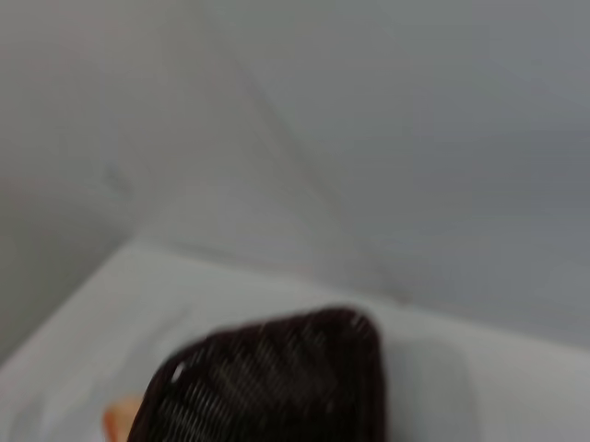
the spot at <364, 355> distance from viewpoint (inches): 15.3
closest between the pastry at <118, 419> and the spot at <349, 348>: spot at <349, 348>
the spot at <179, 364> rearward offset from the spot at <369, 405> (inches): 4.4
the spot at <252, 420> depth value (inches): 19.2
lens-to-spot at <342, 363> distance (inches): 17.3
